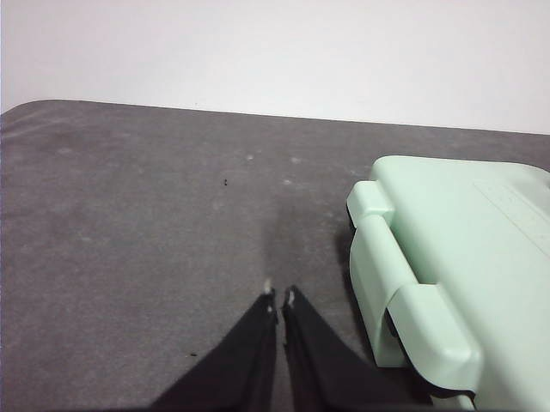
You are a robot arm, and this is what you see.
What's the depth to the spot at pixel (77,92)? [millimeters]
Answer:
654 millimeters
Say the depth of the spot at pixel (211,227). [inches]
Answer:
14.9 inches
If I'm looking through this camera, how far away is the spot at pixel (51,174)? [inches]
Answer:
17.2 inches
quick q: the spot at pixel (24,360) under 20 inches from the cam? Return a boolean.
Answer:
true
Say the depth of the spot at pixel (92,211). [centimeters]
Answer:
38.1 centimeters
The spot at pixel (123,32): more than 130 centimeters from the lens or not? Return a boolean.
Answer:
false
